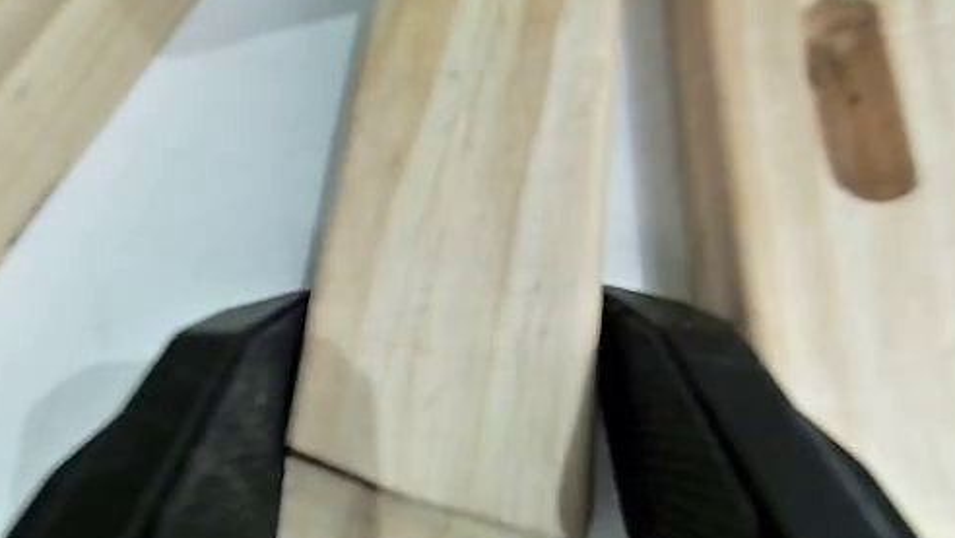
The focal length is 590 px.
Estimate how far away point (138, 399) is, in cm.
6.4
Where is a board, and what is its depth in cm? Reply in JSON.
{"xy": [443, 401], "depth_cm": 8.2}
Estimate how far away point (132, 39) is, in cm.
12.0
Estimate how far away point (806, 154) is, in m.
0.092
